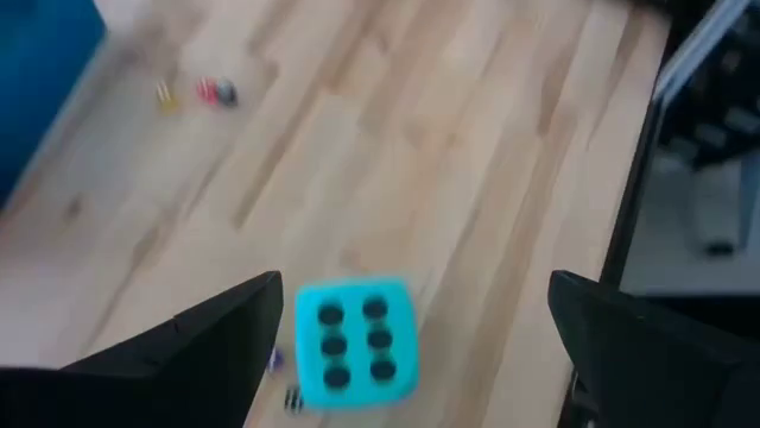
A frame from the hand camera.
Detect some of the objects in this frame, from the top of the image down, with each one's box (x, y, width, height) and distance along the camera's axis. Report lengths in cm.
1. blue box: [0, 0, 106, 208]; 28.8 cm
2. red and white object: [196, 77, 21, 28]; 34.8 cm
3. small yellow object: [157, 80, 22, 34]; 34.7 cm
4. turquoise dice: [296, 277, 123, 133]; 24.5 cm
5. black and white striped object: [284, 385, 20, 30]; 30.3 cm

